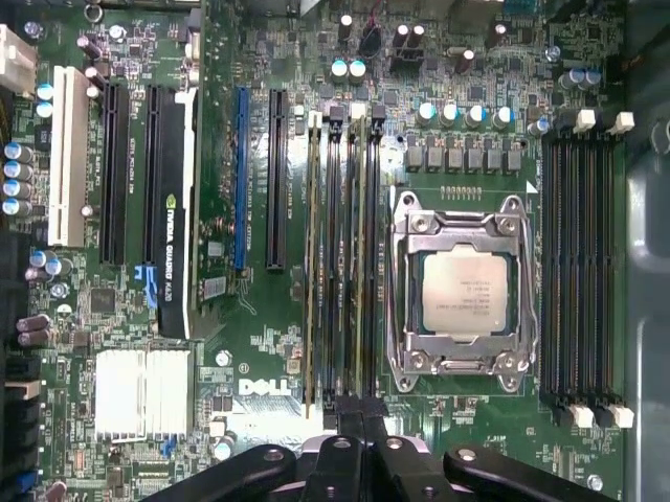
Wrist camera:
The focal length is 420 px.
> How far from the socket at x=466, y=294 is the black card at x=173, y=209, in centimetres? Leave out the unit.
14.3
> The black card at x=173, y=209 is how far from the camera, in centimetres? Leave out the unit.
14.2
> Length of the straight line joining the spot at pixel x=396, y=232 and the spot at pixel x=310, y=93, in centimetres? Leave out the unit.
8.5
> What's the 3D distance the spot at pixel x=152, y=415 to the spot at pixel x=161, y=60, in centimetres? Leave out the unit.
17.9
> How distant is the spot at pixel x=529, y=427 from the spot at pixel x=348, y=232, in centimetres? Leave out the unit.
13.9
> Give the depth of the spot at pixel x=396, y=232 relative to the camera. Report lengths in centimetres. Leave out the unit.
21.3
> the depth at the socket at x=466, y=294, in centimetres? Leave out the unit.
20.8
